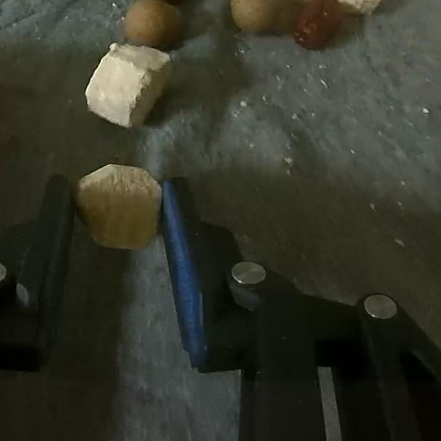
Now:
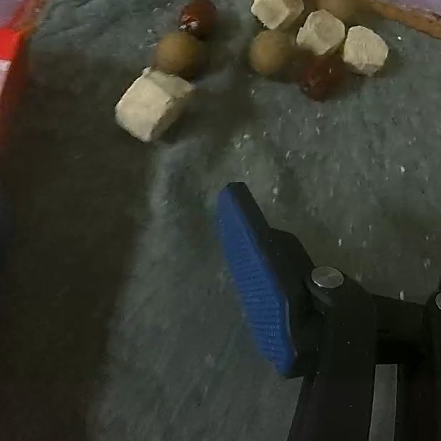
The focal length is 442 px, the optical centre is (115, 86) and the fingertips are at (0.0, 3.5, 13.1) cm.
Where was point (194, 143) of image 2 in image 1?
[183, 122]
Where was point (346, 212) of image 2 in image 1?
[372, 172]
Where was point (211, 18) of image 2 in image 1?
out of view
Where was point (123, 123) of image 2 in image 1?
[96, 111]
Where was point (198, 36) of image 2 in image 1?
[169, 1]
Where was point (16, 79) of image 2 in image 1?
out of view
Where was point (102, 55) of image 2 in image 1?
[63, 41]
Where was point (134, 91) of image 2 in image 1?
[103, 72]
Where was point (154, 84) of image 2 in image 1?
[123, 60]
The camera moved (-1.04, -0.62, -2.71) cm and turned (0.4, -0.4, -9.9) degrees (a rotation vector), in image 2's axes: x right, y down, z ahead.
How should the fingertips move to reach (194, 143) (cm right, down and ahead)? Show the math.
Same point in image 1: (183, 122)
Lens distortion: small
With the camera's turn undone = (183, 122) rotated by (-0.4, 0.4, 9.9) degrees = (179, 137)
Shift in x = 179 - 194 = -15 px
Pixels from centre = 179 - 115 = 64 px
Depth = (focal length × move right - pixels from centre × move ahead) / shift = (442 × (-1.04) - 64 × (-2.71)) / (-15) = (-459.68 - (-173.44)) / (-15) = -286.24 / (-15) = 19.1 cm
Right of the camera = (x - centre x) × depth / focal length = (194 - 115) × 19.1 / 442 = 3.4 cm
Down from the camera = (y - centre y) × depth / focal length = (143 - 86) × 19.1 / 442 = 2.5 cm
Offset = (right, down, depth) - fingertips = (3.4, 2.5, 19.1) - (0.0, 3.5, 13.1) = (3.4, -1.0, 6.0) cm
Between the fingers? no
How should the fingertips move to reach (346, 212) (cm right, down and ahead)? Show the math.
Same point in image 1: (372, 172)
Lens distortion: too large to triangulate
Depth ≈ 17.5 cm
Right of the camera ≈ 10.5 cm
Down from the camera ≈ 5.7 cm
Offset = (right, down, depth) - fingertips = (10.5, 5.7, 17.5) - (0.0, 3.5, 13.1) = (10.5, 2.2, 4.4) cm
Between the fingers? no
